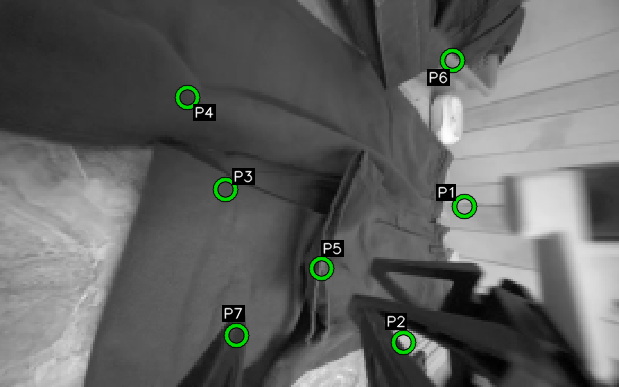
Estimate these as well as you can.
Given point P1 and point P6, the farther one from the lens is point P1.
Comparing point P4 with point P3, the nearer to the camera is point P4.
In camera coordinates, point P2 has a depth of 43.2 centimeters.
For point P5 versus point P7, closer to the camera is point P7.
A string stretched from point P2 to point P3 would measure 45.1 centimeters.
